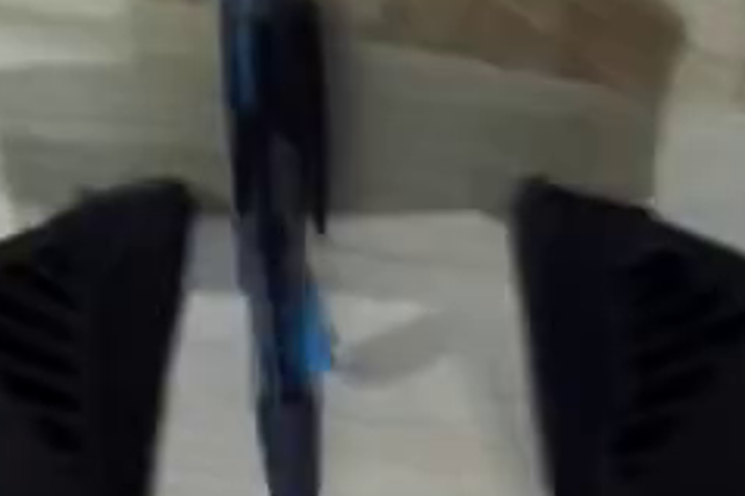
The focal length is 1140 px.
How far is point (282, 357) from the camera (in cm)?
21.8
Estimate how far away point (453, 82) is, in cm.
19.1
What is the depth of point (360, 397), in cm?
23.7
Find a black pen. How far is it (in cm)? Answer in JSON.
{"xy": [272, 32], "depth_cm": 17.6}
